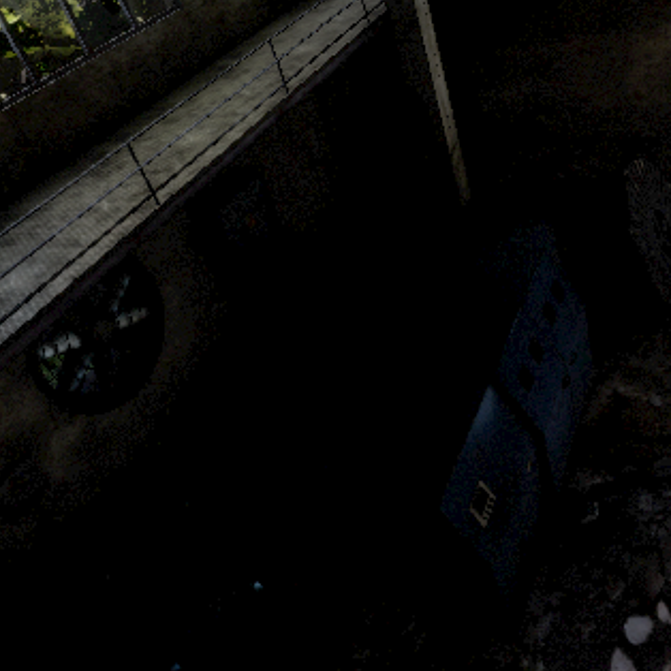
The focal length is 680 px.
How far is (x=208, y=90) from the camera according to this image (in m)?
9.29

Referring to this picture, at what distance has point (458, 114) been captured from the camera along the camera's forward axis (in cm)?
1424

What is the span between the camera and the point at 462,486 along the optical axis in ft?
19.9

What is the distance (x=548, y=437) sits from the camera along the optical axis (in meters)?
7.06

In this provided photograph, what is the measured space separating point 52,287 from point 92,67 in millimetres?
4191

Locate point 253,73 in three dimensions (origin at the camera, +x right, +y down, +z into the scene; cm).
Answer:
(-115, -369, 930)

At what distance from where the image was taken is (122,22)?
1443 centimetres

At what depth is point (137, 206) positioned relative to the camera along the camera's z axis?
20.9 feet

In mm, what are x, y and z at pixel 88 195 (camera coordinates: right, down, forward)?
(-2677, -1559, 7407)

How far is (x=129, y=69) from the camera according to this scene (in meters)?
9.14

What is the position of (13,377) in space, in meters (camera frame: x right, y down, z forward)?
(-3.78, 0.44, 8.24)

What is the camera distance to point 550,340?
7447 millimetres

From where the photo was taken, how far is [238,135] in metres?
7.48
